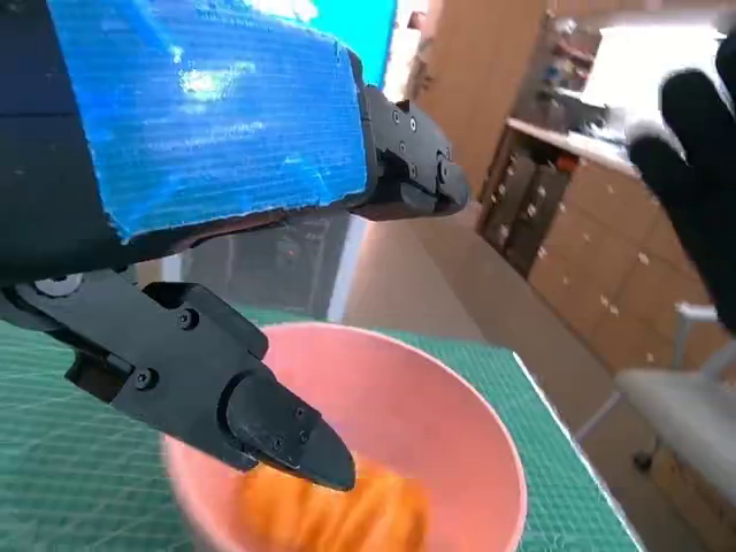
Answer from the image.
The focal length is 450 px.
> In three-dimensional space, how far apart are the surface at (608, 453) and the surface at (449, 436)? [m] Tell me briefly.
About 1.59 m.
> Would the surface at (588, 190) be farther from the viewpoint than the surface at (527, 391)? Reply YES or NO.
YES
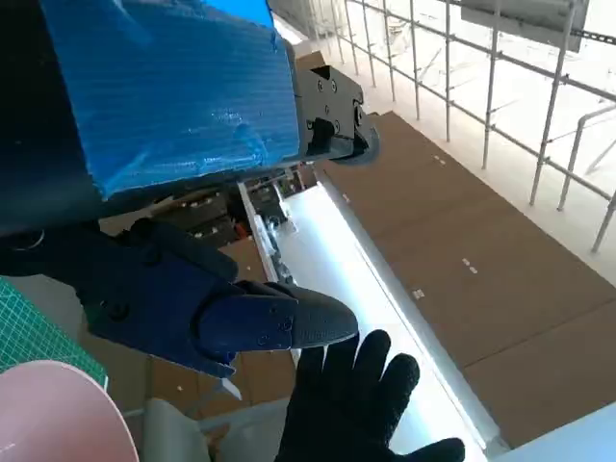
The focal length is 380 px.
> In three-dimensional space, how far apart are the surface at (524, 217) and the surface at (505, 268)? [m] Tell me briefly.
About 0.44 m.
> Would the surface at (400, 38) be farther from the viewpoint than the surface at (505, 268)? Reply YES or NO.
YES
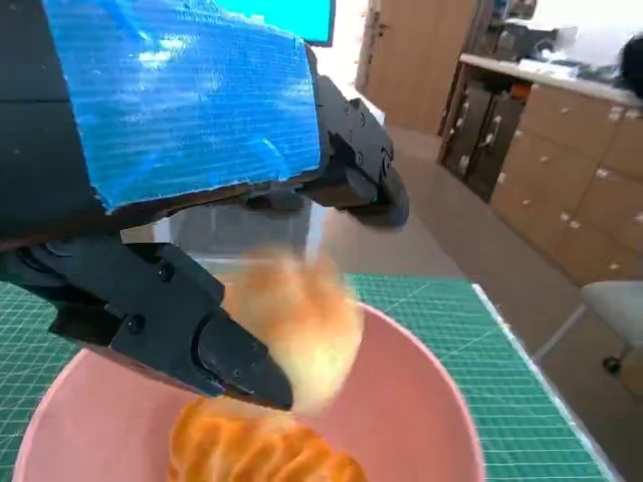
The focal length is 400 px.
> In three-dimensional space, how far apart are the surface at (399, 242) and the surface at (556, 46)? [m] Tell me briefly.
About 1.87 m.
> Would the surface at (487, 327) be farther from the viewpoint than the surface at (451, 241)? Reply YES or NO.
NO
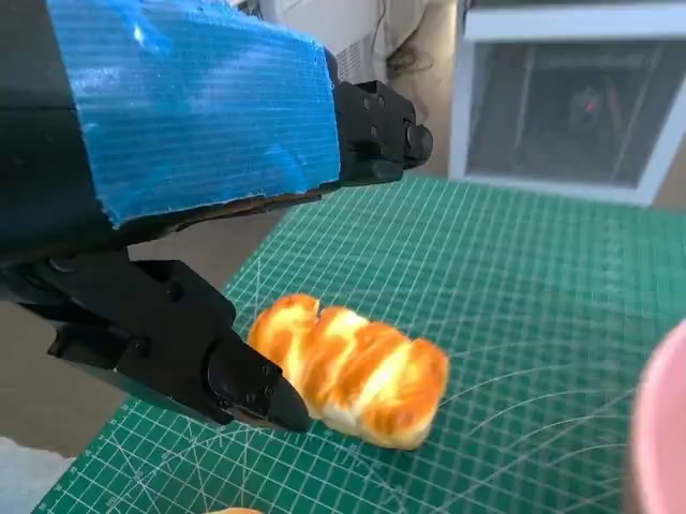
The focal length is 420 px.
> In three-dimensional space, how far apart are the surface at (622, 317) and the surface at (315, 410)? [m] Tell me briefly.
About 0.19 m.
> Would the surface at (301, 233) be farther from the viewpoint than the surface at (650, 438)? Reply YES or NO.
YES
